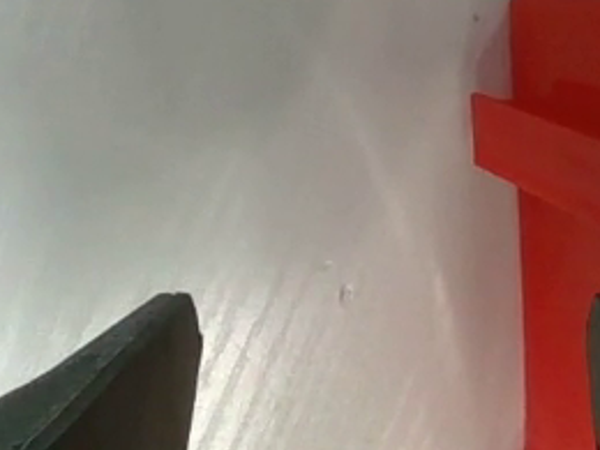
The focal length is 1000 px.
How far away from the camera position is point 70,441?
0.308 ft

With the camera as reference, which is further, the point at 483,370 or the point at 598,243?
the point at 483,370

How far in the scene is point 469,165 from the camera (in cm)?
19.2

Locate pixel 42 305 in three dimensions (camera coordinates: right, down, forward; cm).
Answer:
(-4.4, 1.4, 17.8)

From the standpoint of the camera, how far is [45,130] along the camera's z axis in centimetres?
17.0

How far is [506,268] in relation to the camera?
0.658ft

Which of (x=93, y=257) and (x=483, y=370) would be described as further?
(x=483, y=370)

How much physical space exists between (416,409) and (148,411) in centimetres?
9.5

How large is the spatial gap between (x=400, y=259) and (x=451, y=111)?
30 millimetres

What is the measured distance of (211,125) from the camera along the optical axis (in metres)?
0.18

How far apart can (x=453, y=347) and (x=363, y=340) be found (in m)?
0.02

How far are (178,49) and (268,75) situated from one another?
0.054 feet

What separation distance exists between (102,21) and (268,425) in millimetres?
82

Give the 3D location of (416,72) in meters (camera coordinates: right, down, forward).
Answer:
(0.022, -0.028, 0.184)

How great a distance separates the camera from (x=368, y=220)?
189 millimetres

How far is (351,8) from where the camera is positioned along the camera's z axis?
0.582ft

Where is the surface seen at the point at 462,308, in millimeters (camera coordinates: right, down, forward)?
(33, 17, 200)

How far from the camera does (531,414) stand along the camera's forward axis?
8.24 inches

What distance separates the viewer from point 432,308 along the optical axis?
19.8 cm

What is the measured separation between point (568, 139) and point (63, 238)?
0.09 meters
